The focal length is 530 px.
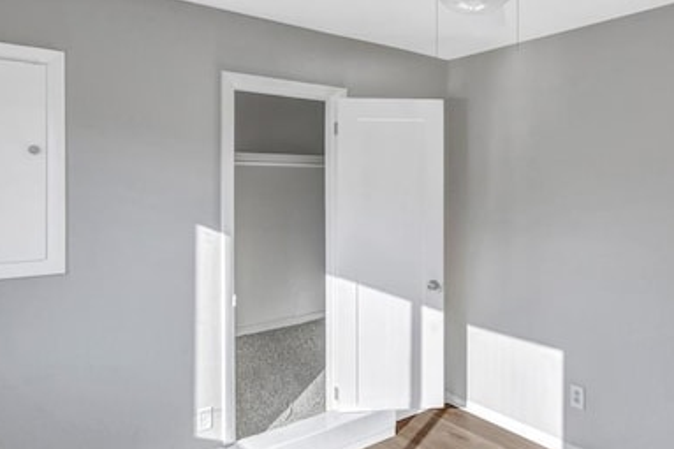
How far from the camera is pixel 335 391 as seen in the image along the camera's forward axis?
3148mm

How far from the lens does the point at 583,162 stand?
280 cm

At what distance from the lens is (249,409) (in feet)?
11.3

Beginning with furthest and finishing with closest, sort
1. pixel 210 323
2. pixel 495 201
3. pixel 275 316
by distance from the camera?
pixel 275 316, pixel 495 201, pixel 210 323

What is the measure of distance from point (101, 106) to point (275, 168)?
8.77 ft

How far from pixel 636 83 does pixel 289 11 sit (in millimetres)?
1791

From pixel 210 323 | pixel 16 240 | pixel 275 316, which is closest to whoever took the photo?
pixel 16 240

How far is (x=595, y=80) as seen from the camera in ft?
8.94

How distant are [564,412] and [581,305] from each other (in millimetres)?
647

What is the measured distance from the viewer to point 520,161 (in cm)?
314

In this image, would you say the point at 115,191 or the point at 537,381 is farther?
the point at 537,381

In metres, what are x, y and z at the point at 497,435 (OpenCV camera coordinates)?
(1.00, 1.31, 3.18)

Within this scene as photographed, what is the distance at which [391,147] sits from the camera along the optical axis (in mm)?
3130

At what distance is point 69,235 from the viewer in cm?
236

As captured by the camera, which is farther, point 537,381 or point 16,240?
point 537,381

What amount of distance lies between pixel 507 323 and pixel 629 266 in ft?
2.89

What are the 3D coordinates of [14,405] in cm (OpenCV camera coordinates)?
(-129, 74, 226)

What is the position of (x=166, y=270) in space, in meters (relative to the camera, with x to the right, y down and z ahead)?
(-0.80, 0.22, 2.59)

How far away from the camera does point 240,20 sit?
2.78 m

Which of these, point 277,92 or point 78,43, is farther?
point 277,92

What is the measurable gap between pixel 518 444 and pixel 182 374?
6.47 feet

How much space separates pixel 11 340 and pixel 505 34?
288 cm

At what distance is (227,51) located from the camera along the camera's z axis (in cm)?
275
